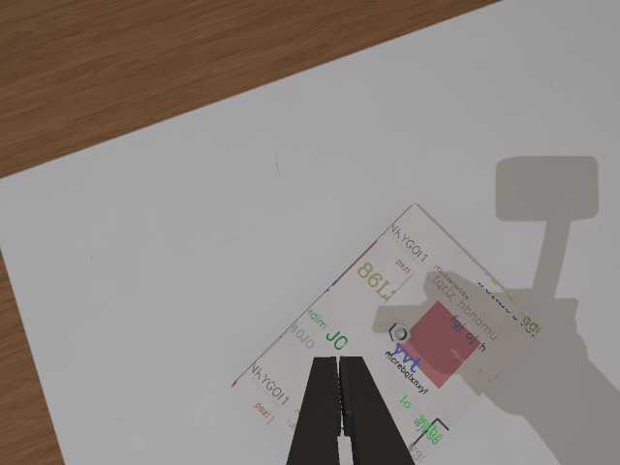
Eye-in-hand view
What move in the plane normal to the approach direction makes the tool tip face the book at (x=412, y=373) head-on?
Right by 2.6 in; down by 4.8 in.
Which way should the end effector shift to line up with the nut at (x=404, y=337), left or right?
Right.
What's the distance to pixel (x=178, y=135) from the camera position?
12.6 in.
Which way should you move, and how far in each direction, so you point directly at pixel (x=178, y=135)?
Left by 4.2 in; up by 0.7 in.
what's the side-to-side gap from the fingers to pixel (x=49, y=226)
Left by 7.9 in.
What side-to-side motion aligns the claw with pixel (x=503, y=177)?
Right by 5.7 in.
